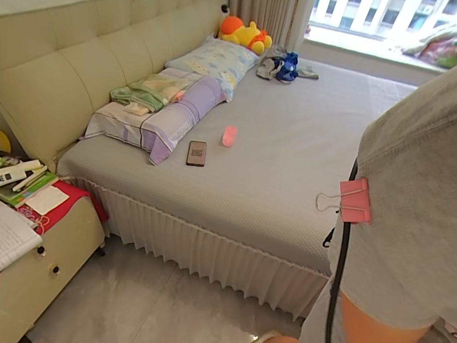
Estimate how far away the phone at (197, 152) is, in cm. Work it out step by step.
Opposite edges: (198, 141), (195, 166)
True size parallel to the image plane ≈ 11.0 cm
Size in the image = sqrt((198 - 195)^2 + (166 - 141)^2) = 25 px
Focal length ≈ 260 px
Depth = focal length * true size / size in the image = 260 * 11.0 / 25 = 114.4 cm
